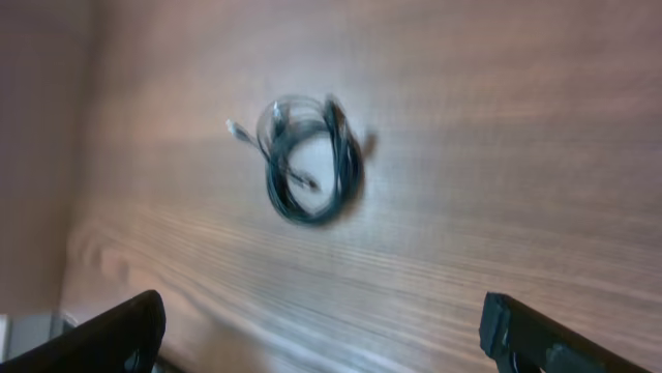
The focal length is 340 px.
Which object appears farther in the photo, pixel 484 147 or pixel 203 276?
pixel 203 276

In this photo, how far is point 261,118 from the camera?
429mm

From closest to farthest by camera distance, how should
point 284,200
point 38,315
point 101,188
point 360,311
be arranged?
point 360,311 → point 284,200 → point 101,188 → point 38,315

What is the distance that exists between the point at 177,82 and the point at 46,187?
501mm

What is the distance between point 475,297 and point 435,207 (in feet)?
0.260

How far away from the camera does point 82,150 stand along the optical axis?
763 mm

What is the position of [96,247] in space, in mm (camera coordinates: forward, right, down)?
(687, -477, 127)

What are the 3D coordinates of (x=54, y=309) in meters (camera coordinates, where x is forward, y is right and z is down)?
(0.808, -0.664, 0.301)

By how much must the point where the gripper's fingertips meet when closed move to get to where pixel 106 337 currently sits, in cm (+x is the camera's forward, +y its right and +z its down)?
(-2.6, -4.6, -0.3)

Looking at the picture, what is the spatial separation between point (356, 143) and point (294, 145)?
0.274 feet

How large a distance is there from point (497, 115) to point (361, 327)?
0.752 feet

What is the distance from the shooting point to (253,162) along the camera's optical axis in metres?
0.431

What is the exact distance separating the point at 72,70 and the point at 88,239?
41.7cm

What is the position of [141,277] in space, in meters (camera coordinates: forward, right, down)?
(0.575, -0.322, 0.158)

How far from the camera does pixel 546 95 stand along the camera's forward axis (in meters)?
0.251

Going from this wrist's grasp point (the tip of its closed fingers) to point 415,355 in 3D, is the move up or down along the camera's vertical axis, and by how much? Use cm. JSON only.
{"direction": "down", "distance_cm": 11.6}

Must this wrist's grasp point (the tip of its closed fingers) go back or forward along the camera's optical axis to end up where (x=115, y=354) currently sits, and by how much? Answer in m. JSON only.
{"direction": "back", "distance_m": 0.021}

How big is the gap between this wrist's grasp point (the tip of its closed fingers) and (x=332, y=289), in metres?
0.266

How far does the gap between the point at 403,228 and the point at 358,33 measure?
0.207 meters

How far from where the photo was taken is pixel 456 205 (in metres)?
0.284

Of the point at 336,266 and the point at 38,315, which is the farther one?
the point at 38,315

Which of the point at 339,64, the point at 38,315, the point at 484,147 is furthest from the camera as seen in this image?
the point at 38,315

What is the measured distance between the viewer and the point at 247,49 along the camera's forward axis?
0.453 metres

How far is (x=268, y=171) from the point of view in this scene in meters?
0.408

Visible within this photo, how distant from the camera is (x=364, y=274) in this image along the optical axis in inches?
13.00

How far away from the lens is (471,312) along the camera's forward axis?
272 millimetres

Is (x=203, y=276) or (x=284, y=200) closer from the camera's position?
(x=284, y=200)
